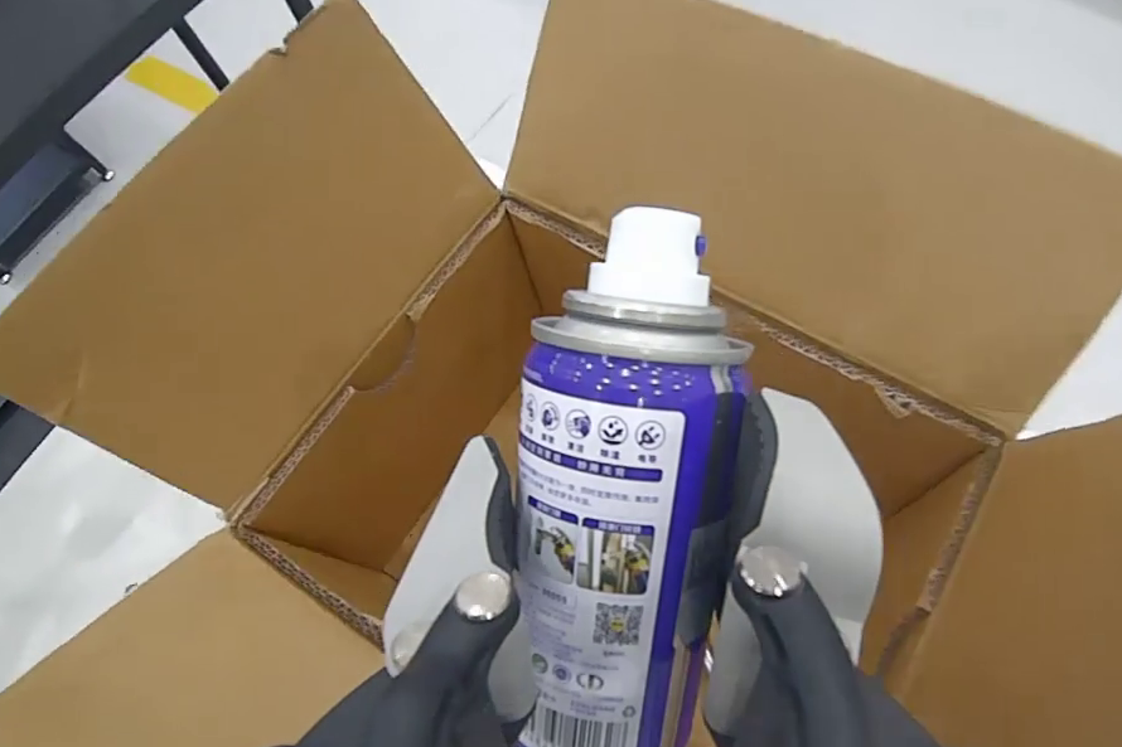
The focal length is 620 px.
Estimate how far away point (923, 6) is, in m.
1.548
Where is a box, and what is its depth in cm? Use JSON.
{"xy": [812, 161], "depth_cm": 27.7}
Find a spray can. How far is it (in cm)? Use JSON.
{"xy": [623, 519], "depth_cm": 9.9}
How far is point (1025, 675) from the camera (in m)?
0.193
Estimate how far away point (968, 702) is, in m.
0.209
